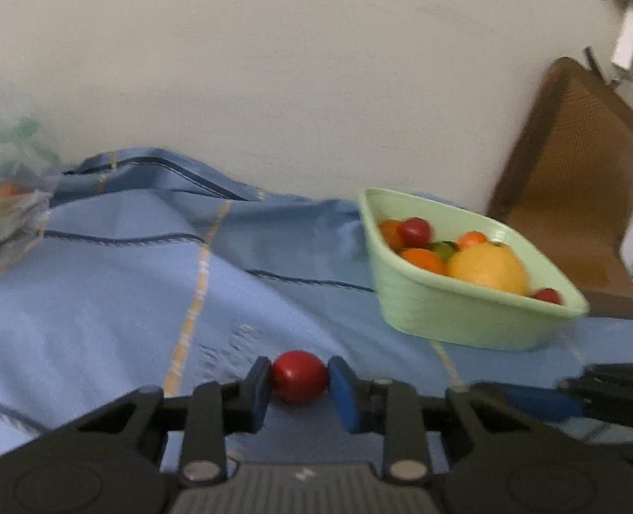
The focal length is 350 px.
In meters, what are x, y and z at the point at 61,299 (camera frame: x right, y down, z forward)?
(-0.155, 0.023, 0.171)

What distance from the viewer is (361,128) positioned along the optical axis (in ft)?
1.049

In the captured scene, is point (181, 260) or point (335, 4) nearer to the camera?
point (181, 260)

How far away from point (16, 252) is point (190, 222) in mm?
147

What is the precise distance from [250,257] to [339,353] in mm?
108

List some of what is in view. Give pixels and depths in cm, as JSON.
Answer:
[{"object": "blue cloth", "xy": [108, 299], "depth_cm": 18.3}, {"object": "small red fruit", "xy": [299, 376], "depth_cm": 13.6}]

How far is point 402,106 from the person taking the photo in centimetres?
31.2

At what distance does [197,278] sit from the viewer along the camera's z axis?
21.4 cm

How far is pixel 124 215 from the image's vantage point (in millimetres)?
248

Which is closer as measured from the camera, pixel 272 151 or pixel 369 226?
pixel 369 226

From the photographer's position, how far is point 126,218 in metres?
0.246

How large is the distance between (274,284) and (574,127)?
0.391 m

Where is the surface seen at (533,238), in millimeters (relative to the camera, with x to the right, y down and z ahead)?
(284, -29, 397)

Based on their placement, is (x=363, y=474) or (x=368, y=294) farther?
(x=368, y=294)

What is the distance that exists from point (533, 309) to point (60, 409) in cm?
26.4

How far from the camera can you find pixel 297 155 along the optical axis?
1.068 feet

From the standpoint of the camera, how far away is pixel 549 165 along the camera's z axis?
0.346 m

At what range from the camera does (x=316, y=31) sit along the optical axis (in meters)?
0.260
